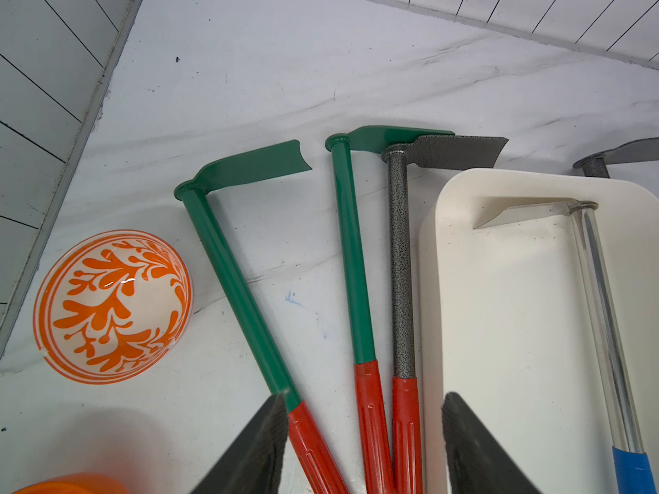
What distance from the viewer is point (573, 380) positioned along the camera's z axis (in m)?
0.284

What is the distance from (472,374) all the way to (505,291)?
0.096 meters

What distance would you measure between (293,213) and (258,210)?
3.8 cm

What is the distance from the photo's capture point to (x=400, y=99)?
0.359 meters

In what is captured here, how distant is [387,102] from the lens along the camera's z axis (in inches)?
14.08

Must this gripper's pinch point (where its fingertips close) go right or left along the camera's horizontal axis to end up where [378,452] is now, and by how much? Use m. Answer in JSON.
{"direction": "right", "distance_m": 0.036}

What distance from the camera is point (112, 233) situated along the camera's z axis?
248mm

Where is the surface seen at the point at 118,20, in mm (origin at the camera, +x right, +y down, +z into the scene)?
(-277, -279, 390)

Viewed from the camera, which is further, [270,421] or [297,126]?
[297,126]

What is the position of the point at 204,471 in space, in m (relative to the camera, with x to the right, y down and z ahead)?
(-0.111, 0.188, 0.257)

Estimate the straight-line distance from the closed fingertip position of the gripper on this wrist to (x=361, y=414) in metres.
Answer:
0.191

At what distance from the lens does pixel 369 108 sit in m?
0.354

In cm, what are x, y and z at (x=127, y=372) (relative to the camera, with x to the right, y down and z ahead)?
(-15.5, 9.1, 22.7)

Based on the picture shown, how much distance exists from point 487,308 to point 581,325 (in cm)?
11.8

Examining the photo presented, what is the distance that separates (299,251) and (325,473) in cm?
19.4

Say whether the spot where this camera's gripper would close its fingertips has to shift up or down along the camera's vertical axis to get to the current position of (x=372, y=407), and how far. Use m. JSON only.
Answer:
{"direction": "down", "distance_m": 0.089}

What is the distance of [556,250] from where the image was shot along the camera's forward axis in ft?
1.045

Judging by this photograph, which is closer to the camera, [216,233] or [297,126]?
[216,233]

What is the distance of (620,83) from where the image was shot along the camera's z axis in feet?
1.270

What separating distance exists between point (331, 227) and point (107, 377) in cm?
22.5

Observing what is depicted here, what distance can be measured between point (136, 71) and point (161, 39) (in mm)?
51

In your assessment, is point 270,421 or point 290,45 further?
point 290,45

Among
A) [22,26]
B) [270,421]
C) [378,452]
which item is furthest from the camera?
[22,26]

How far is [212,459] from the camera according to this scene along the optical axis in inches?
10.21

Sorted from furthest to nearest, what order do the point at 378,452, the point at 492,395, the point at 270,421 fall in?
the point at 492,395 → the point at 378,452 → the point at 270,421

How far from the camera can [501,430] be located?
0.886 feet

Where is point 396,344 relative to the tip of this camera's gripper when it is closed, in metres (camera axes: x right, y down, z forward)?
(0.059, 0.040, 0.177)
